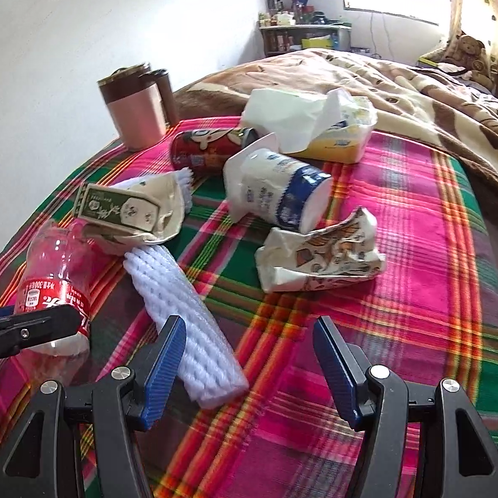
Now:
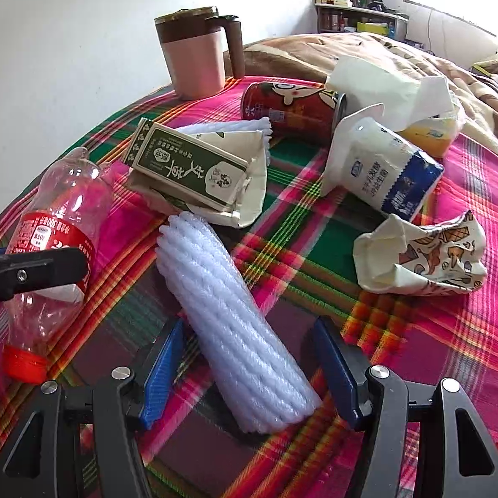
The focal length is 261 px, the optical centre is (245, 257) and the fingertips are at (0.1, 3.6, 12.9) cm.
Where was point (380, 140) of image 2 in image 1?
[265, 167]
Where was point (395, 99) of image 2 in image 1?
[303, 119]
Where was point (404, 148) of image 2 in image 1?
[286, 169]
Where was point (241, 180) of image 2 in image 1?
[156, 214]
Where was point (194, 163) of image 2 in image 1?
[113, 204]
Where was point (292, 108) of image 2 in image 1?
[208, 152]
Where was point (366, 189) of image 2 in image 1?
[262, 211]
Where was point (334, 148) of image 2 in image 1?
[229, 182]
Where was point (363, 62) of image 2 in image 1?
[273, 93]
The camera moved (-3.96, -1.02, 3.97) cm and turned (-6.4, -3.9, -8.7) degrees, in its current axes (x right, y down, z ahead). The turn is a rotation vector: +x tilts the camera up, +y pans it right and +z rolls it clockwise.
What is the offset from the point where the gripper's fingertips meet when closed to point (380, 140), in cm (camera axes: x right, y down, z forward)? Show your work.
In image 1: (265, 167)
Lens distortion: too large to triangulate
Depth ≈ 12.2 cm
Right of the camera ≈ 7.6 cm
Down from the camera ≈ -6.6 cm
From the fingertips = (right, down, depth) - fingertips = (7.6, -6.6, 12.2) - (0.1, 3.6, 12.9) = (7.5, -10.2, -0.7) cm
Between the fingers? no
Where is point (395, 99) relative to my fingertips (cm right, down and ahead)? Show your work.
In image 1: (303, 119)
Lens distortion: too large to triangulate
Depth ≈ 17.0 cm
Right of the camera ≈ 13.2 cm
Down from the camera ≈ -14.0 cm
From the fingertips = (right, down, depth) - fingertips = (13.2, -14.0, 17.0) - (0.1, 3.6, 12.9) = (13.1, -17.6, 4.1) cm
Between the fingers? no
